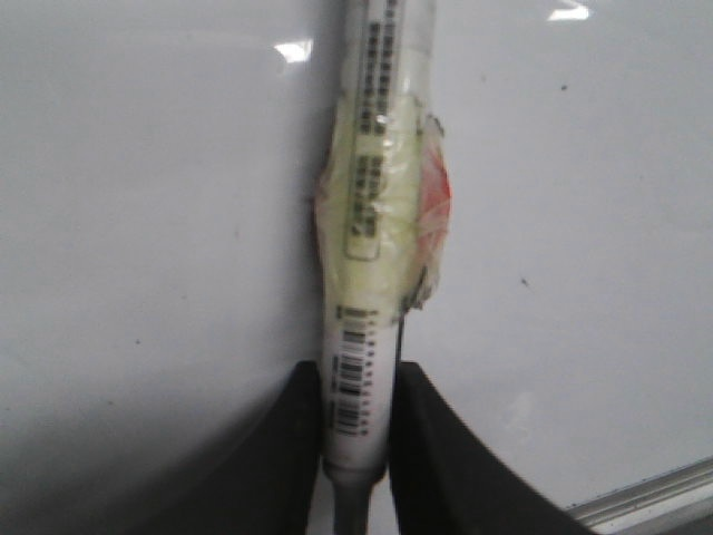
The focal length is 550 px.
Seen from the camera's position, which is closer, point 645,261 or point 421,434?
point 421,434

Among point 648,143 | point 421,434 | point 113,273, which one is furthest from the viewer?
point 648,143

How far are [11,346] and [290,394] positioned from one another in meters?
0.057

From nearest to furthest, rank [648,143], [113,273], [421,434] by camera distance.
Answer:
[421,434] < [113,273] < [648,143]

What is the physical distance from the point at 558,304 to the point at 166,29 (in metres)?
0.108

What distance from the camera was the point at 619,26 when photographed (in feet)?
0.398

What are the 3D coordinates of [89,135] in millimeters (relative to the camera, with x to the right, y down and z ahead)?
(-49, -20, 101)

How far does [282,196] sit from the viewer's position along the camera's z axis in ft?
0.371

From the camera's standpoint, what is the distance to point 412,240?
91 millimetres

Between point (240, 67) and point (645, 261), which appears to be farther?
point (645, 261)

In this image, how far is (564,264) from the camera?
13.6 centimetres

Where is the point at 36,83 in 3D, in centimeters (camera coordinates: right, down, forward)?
(-5.6, -2.8, 9.7)

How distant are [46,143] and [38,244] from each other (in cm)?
1.9

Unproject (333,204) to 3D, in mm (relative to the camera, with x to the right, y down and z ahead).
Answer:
(-4, -7, 90)

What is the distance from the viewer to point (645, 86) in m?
0.127

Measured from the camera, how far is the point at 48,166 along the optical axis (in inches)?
3.97

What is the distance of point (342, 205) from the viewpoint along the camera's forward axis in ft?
0.291

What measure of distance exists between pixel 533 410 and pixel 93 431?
107 mm

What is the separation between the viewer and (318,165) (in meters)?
0.113

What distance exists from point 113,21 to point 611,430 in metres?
0.159

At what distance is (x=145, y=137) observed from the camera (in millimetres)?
103

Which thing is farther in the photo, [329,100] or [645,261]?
[645,261]
